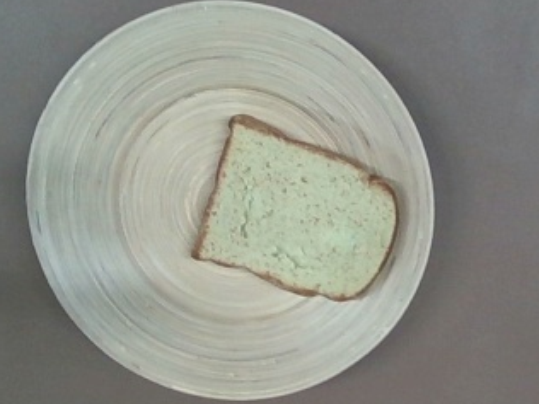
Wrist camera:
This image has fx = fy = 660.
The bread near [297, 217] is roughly 14.1 centimetres across.
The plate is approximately 29.9 centimetres in width.
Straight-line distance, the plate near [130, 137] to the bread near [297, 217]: 14.0 centimetres.
